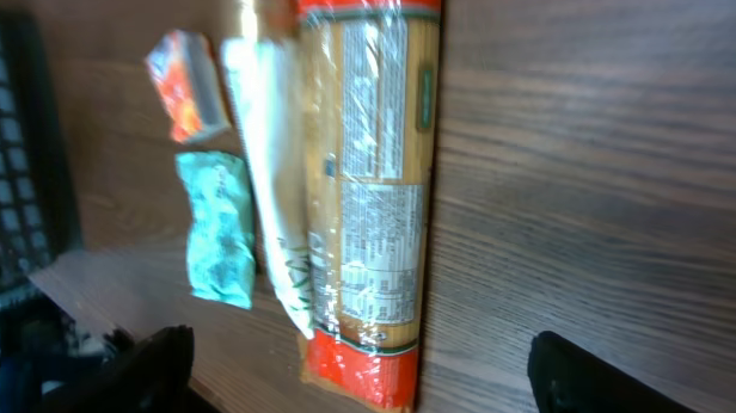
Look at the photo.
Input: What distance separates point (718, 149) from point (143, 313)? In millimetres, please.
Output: ~558mm.
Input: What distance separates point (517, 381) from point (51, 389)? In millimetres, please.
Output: ~2063mm.
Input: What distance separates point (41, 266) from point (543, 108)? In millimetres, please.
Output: ~643mm.
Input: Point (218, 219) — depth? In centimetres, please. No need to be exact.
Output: ~31cm.
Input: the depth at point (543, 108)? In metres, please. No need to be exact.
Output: ~0.18m.
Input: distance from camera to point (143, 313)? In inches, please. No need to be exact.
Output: ~19in.
